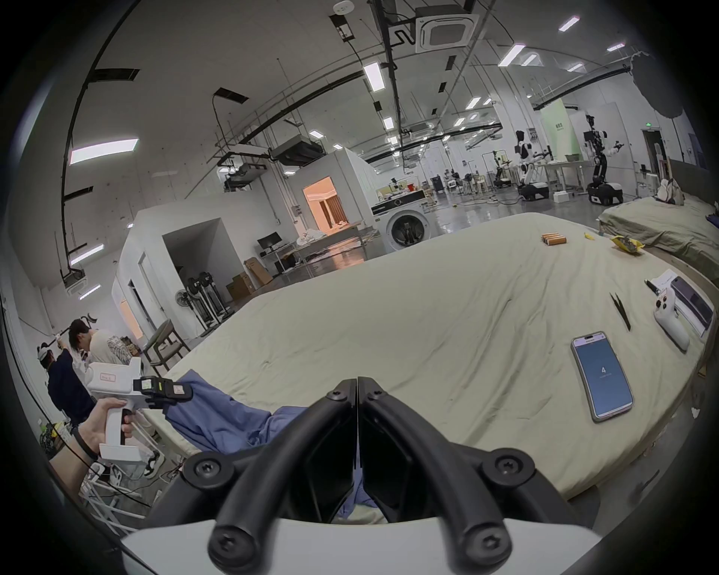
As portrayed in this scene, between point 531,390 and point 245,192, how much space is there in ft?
25.284

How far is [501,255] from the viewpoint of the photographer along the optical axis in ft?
2.028

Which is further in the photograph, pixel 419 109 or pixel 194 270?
pixel 419 109

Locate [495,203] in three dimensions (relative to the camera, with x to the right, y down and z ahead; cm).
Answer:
(346.8, -217.4, 446.5)

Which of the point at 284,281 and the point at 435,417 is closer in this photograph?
the point at 435,417

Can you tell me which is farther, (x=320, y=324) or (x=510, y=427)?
(x=320, y=324)

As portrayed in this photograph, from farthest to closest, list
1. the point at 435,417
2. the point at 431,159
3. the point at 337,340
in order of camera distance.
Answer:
1. the point at 431,159
2. the point at 337,340
3. the point at 435,417

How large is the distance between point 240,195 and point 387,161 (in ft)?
19.020

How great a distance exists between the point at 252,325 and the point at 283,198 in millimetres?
6675

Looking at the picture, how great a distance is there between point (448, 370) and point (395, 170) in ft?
29.845

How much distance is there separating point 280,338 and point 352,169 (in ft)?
23.061

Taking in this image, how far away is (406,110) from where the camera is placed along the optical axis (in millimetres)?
6713

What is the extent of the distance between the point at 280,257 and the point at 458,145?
26.491 feet

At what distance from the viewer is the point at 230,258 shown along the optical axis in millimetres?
5380

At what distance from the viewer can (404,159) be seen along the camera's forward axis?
297.36 inches

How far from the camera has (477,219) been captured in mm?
3611

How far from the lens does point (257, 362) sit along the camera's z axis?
605 mm

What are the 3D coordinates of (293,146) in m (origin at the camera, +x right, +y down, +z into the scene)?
(-1.899, -4.015, 5.017)

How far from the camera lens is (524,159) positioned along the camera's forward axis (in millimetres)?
3123

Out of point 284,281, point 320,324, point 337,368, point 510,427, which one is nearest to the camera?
point 510,427

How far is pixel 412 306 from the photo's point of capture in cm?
57.2

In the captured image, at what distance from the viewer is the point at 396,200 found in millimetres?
2058

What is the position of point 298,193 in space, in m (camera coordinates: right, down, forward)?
(-2.212, -3.426, 7.029)
